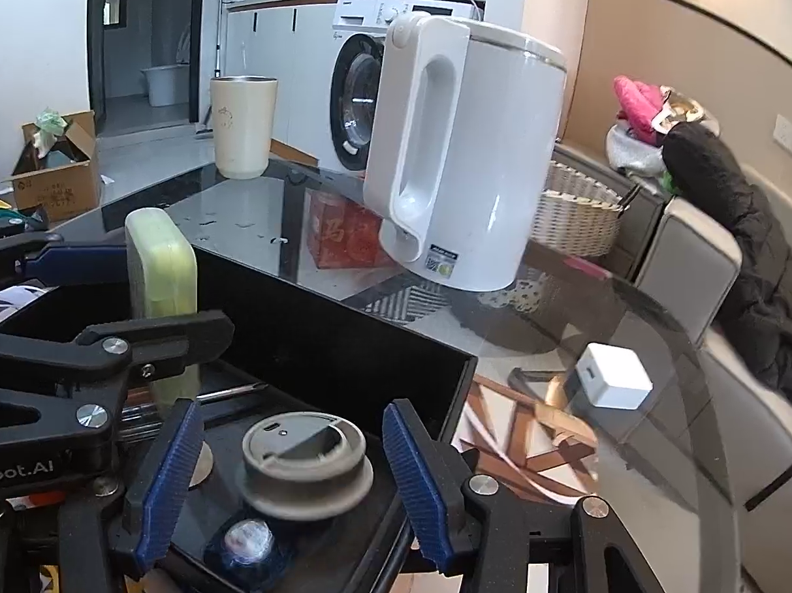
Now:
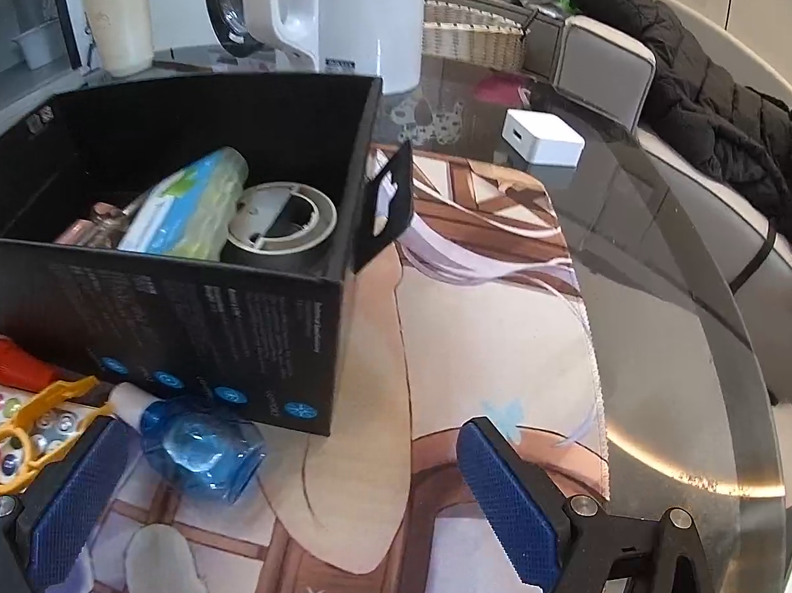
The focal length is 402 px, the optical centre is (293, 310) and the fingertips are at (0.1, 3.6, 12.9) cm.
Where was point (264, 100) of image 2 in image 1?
[361, 344]
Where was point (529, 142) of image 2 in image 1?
[599, 385]
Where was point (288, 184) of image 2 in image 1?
[332, 417]
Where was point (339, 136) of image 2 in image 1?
[417, 397]
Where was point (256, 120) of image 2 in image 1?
[343, 356]
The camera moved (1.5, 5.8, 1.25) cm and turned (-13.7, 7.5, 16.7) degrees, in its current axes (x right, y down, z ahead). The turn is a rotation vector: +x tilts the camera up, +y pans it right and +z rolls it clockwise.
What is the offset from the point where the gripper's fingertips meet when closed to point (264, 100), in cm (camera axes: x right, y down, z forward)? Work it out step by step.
Match in image 1: (361, 344)
Lens distortion: too large to triangulate
Depth ≈ 15.6 cm
Right of the camera ≈ -1.3 cm
Down from the camera ≈ -9.1 cm
Offset = (right, down, depth) - fingertips = (-1.3, -9.1, 15.6) - (0.1, 3.6, 12.9) = (-1.4, -12.7, 2.7) cm
Would the fingertips close on that exact spot? no
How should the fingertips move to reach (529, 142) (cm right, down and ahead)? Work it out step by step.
Match in image 1: (599, 385)
Lens distortion: too large to triangulate
Depth ≈ 23.1 cm
Right of the camera ≈ 16.8 cm
Down from the camera ≈ -11.9 cm
Offset = (right, down, depth) - fingertips = (16.8, -11.9, 23.1) - (0.1, 3.6, 12.9) = (16.7, -15.5, 10.2) cm
Would the fingertips close on that exact spot? no
